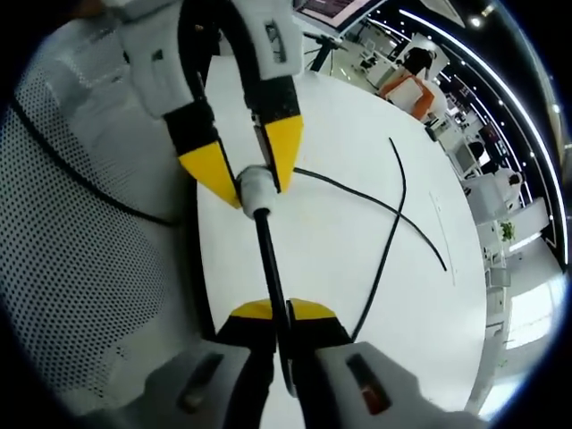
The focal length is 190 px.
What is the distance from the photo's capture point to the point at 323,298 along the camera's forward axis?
20.7 centimetres

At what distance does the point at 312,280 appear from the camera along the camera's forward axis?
0.692 feet

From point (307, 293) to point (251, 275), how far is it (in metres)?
0.067

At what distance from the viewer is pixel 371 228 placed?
278 mm

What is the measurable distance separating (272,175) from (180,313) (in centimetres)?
16.2

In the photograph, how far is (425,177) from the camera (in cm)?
45.8

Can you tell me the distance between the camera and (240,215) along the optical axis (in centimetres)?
20.9

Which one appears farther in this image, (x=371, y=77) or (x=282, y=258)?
(x=371, y=77)

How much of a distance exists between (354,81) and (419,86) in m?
1.573

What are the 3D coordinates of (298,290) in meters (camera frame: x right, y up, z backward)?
(0.014, -0.082, -0.201)

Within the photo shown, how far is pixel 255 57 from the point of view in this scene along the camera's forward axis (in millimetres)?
63

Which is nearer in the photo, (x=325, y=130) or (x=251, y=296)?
(x=251, y=296)

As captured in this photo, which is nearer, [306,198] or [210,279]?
[210,279]

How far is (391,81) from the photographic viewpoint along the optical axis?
1970mm

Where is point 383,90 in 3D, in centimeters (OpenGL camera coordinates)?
(146.8, 190.6, -210.1)

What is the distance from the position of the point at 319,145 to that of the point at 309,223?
0.151 meters

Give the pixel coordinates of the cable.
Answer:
(266, 255)

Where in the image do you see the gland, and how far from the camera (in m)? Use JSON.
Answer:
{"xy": [255, 189], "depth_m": 0.097}

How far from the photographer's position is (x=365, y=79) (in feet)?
10.573
